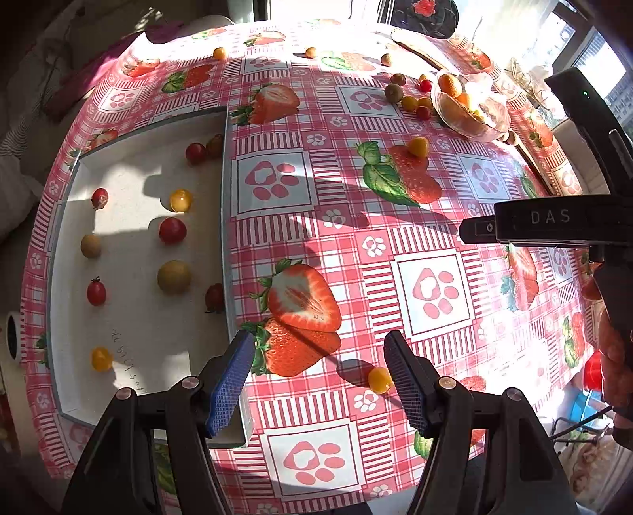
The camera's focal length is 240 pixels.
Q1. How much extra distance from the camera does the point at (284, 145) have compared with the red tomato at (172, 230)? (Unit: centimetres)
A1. 5.3 centimetres.

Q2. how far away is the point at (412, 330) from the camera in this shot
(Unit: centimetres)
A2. 18.8 centimetres.

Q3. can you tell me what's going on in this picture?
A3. a black two-fingered gripper is held over a table with a patterned cloth, where small red and yellow tomatoes sit in a white tray and scattered around it.

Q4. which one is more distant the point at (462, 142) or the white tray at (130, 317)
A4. The point at (462, 142).

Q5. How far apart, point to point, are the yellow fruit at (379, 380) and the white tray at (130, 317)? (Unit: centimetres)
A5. 21.3 centimetres.

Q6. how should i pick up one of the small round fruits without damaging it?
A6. gently, with a light squeeze

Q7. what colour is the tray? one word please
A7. white

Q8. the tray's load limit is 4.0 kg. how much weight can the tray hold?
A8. 4.0 kg

